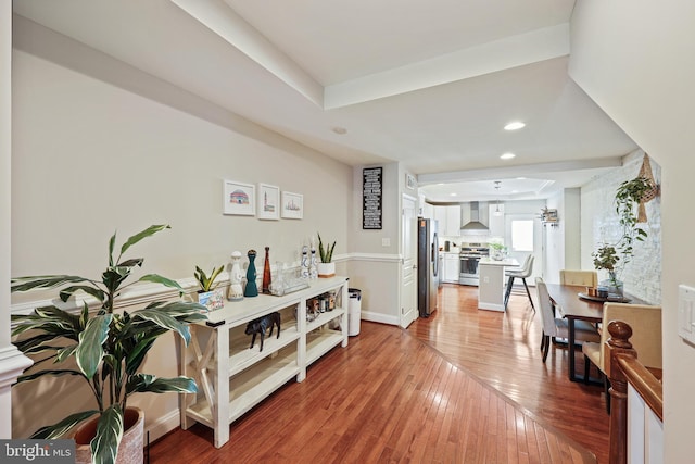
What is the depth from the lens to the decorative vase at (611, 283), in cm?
289.6
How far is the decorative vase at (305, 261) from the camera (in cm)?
303.7
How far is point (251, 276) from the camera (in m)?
2.31
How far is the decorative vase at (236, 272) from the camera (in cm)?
218.8
